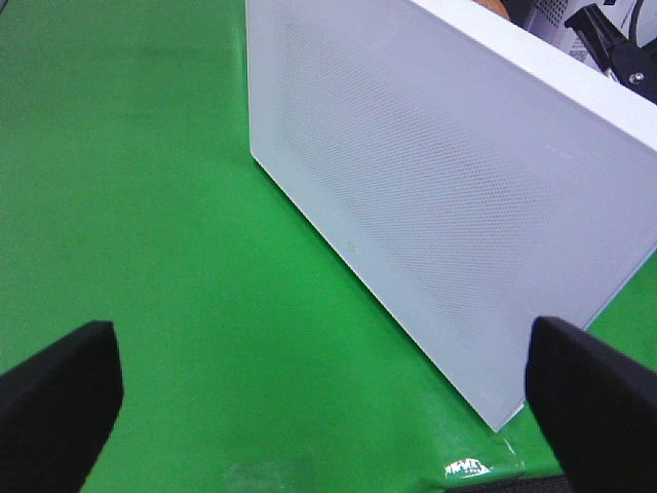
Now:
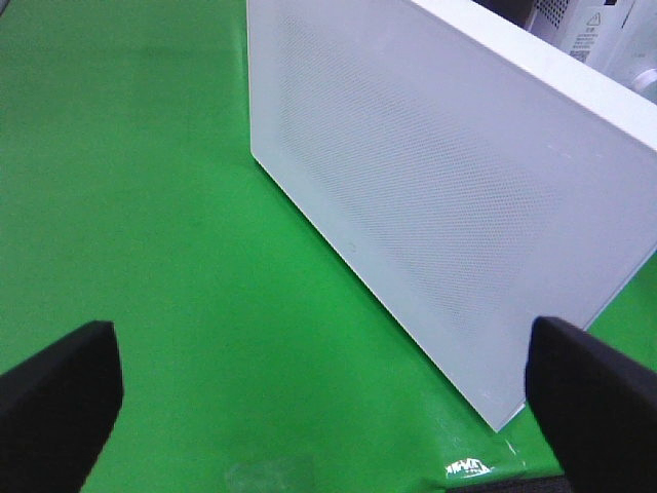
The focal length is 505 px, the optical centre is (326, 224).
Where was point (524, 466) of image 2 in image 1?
[522, 466]
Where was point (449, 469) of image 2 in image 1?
[448, 470]
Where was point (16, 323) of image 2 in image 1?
[15, 323]
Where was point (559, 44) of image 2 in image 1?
[559, 44]
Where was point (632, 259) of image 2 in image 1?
[632, 259]
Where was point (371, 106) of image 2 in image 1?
[370, 106]
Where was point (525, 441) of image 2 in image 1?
[524, 440]
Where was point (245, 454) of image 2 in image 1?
[245, 454]
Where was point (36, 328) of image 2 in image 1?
[35, 328]
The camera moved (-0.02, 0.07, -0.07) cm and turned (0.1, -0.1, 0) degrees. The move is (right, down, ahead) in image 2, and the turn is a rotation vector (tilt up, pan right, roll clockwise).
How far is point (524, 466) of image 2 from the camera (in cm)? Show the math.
Match in image 1: (522, 466)
Lens distortion: small
With the camera's turn undone = (522, 466) rotated by (-0.1, 0.1, 0) degrees = (523, 467)
Parallax in x = 523 − 524 = -1 px, too small to triangulate
Depth ≈ 35.6 cm
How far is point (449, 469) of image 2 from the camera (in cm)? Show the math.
Match in image 1: (448, 470)
Lens distortion: small
With the camera's turn undone = (448, 470) rotated by (-0.1, 0.1, 0) degrees = (449, 471)
Parallax in y = 471 − 469 = 2 px, too small to triangulate
Depth ≈ 35.2 cm
